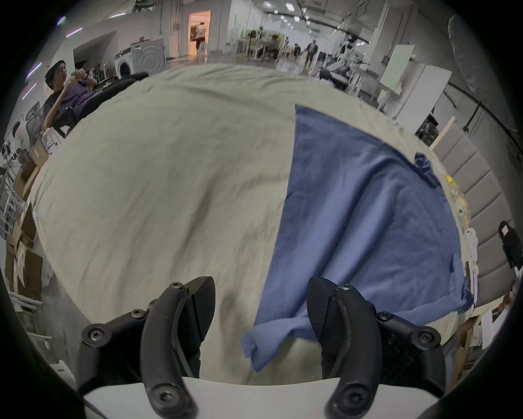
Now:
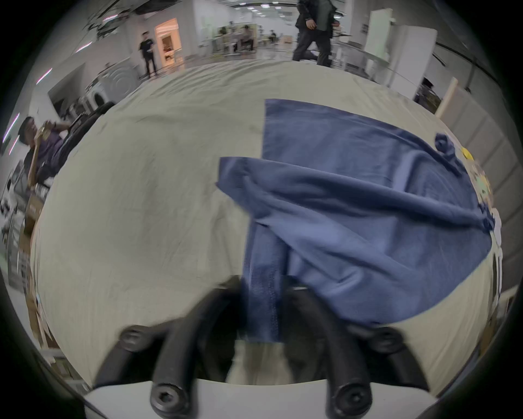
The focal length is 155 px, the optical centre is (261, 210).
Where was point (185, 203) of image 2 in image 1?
[250, 142]
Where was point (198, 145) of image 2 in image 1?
[254, 118]
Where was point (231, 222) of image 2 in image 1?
[280, 155]
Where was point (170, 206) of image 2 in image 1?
[240, 142]
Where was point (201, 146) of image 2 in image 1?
[256, 119]
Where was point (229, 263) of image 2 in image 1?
[279, 171]
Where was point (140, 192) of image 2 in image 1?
[212, 132]
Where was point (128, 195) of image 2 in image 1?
[200, 132]
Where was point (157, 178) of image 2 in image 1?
[226, 128]
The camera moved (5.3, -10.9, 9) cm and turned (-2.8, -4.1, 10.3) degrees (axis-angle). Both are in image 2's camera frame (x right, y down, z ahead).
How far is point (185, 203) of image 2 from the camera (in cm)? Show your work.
In image 1: (250, 142)
Lens distortion: too large to triangulate
Depth by eye ≈ 13.8 cm
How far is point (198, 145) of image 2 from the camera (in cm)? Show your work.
In image 1: (254, 118)
Lens distortion: too large to triangulate
Depth by eye ≈ 17.8 cm
